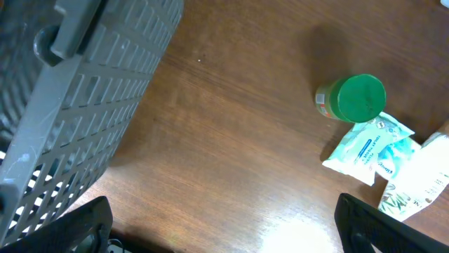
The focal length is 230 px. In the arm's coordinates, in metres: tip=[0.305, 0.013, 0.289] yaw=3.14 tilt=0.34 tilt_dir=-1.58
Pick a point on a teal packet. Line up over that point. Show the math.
Teal packet: pixel (372, 134)
Spot straight below the gripper: (224, 127)
Offset right in the picture ≈ 0.228 m
Offset up in the picture ≈ -0.005 m
Picture right, in the arm's axes = (cos(yaw), sin(yaw)) = (cos(3.14), sin(3.14)) = (-1.000, 0.002)
Picture up, in the arm's axes = (-sin(yaw), cos(yaw)) = (-0.002, -1.000)
Move = offset right × picture right + offset up × picture up = 0.228 × (-1.000, 0.002) + (-0.005) × (-0.002, -1.000) = (-0.228, 0.005) m
Goal = tip + move = (0.305, 0.013) + (-0.228, 0.005) = (0.077, 0.018) m
Distance to move = √((-0.228)² + 0.005²) = 0.228 m
Lined up before moving (within 0.02 m)? 0.228 ≥ 0.02, so no
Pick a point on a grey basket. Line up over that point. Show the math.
Grey basket: pixel (89, 90)
Spot straight below the gripper: (224, 127)
Offset right in the picture ≈ -0.105 m
Offset up in the picture ≈ 0.052 m
Picture right, in the arm's axes = (cos(yaw), sin(yaw)) = (cos(3.14), sin(3.14)) = (-1.000, 0.002)
Picture up, in the arm's axes = (-sin(yaw), cos(yaw)) = (-0.002, -1.000)
Move = offset right × picture right + offset up × picture up = -0.105 × (-1.000, 0.002) + 0.052 × (-0.002, -1.000) = (0.105, -0.052) m
Goal = tip + move = (0.305, 0.013) + (0.105, -0.052) = (0.410, -0.039) m
Distance to move = √(0.105² + (-0.052)²) = 0.117 m
Lined up before moving (within 0.02 m)? 0.117 ≥ 0.02, so no
